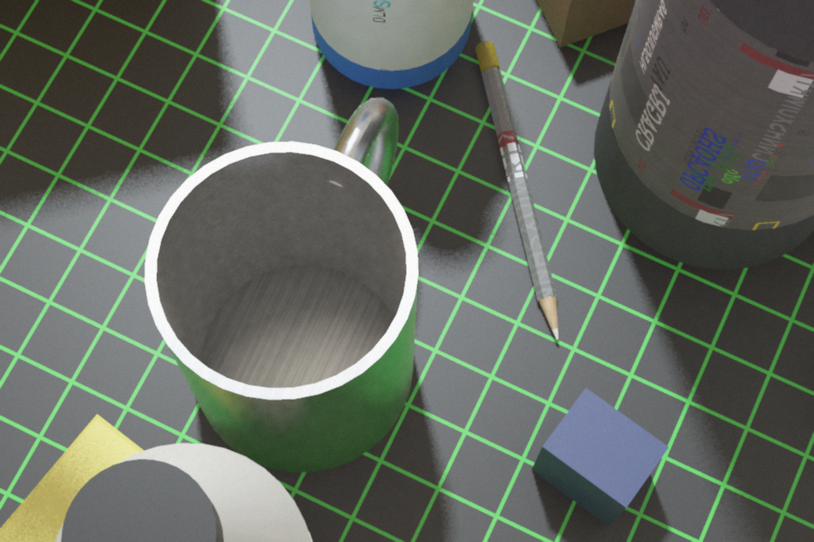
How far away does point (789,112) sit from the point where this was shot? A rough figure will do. Roughly 386 mm.
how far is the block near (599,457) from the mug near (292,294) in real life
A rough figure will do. Roughly 122 mm.
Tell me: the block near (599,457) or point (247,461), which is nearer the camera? Point (247,461).
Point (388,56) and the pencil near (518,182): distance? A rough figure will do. Roughly 64 mm.
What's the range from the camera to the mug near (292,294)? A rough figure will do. Roughly 497 mm.
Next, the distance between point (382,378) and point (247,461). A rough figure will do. Roughly 78 mm.
